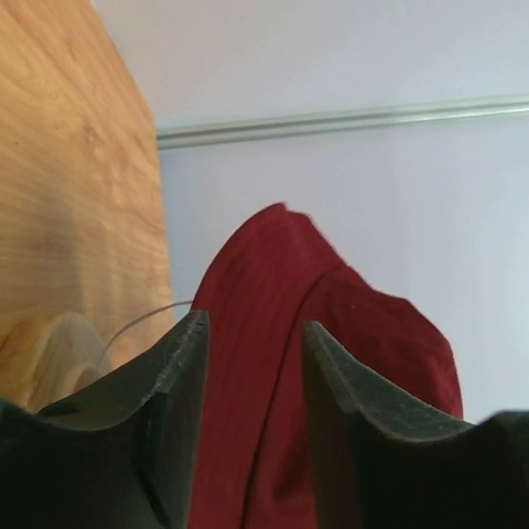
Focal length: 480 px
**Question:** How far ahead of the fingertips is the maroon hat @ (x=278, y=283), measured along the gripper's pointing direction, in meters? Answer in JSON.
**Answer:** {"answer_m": 0.057}

